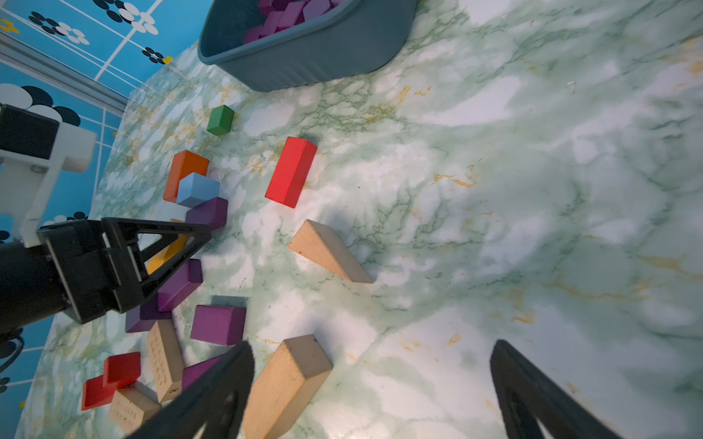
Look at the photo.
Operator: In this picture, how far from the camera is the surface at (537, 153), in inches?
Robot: 5.8 inches
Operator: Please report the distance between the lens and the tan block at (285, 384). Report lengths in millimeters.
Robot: 151 millimeters
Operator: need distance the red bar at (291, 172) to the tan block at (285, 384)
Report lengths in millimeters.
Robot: 152 millimeters
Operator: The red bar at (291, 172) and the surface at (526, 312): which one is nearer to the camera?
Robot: the surface at (526, 312)
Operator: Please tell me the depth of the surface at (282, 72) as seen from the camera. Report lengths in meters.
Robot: 0.243 meters
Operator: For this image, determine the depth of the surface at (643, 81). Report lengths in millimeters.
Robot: 133 millimeters
